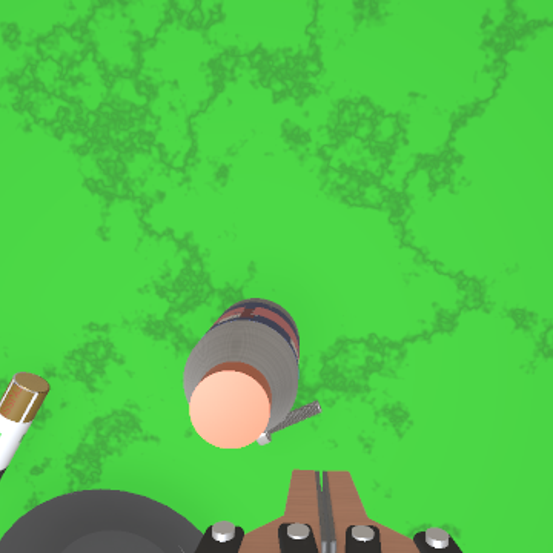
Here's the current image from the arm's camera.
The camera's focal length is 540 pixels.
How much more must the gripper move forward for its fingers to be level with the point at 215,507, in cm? It's 16.9cm.
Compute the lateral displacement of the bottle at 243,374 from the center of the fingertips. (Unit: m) 0.025m to the left, roughly.
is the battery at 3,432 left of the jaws yep
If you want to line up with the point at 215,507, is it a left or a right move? The answer is left.
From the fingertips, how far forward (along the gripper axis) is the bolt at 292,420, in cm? 15.9cm along the approach axis.
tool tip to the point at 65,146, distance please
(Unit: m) I'd put it at 0.248m.
